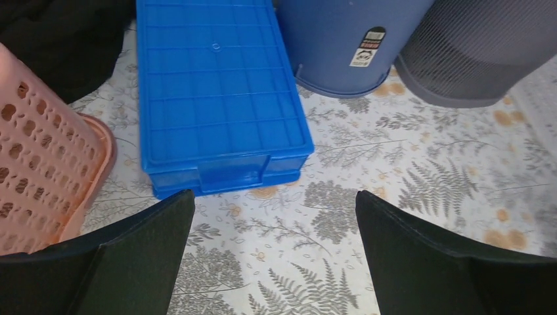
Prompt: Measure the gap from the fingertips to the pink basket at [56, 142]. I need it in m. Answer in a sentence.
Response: The pink basket at [56, 142] is located 0.248 meters from the end effector's fingertips.

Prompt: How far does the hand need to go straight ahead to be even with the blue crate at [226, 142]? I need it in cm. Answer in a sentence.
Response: Counting only the direction the gripper points, the blue crate at [226, 142] is ahead of the jaw tips by 13.5 centimeters.

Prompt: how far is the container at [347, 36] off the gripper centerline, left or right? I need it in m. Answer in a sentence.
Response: To line the gripper up with the container at [347, 36], it needs to move 0.093 meters to the right.

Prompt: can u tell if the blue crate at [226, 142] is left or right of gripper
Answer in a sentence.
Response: To center on the blue crate at [226, 142], the arm must translate left.

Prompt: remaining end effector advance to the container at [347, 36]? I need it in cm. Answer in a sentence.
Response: The gripper's remaining advance to be level with the container at [347, 36] is 29.5 centimeters.

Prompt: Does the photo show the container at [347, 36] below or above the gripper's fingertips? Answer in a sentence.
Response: The container at [347, 36] appears above the gripper's fingertips in the photo.

